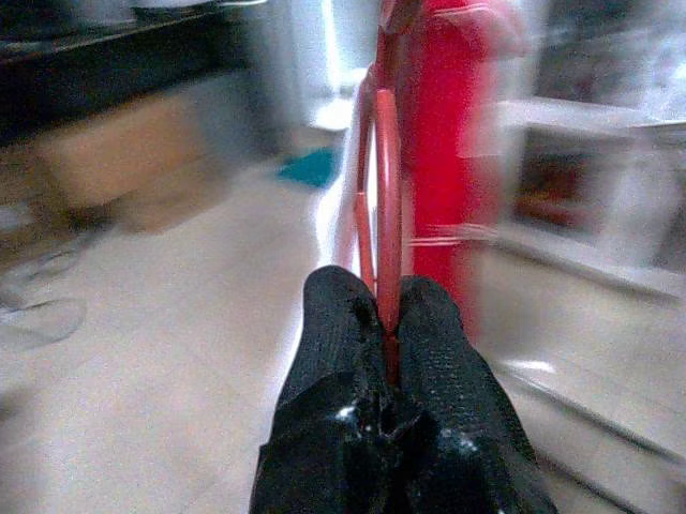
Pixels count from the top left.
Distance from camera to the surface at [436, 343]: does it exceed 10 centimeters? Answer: no
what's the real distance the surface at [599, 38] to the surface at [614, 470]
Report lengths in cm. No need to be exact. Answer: approximately 87 centimeters
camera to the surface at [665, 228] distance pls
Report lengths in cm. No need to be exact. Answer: approximately 94 centimeters
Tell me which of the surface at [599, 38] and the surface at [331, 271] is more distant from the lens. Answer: the surface at [599, 38]
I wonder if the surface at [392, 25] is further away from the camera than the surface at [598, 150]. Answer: no
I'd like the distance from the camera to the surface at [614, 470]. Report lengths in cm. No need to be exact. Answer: approximately 80 centimeters
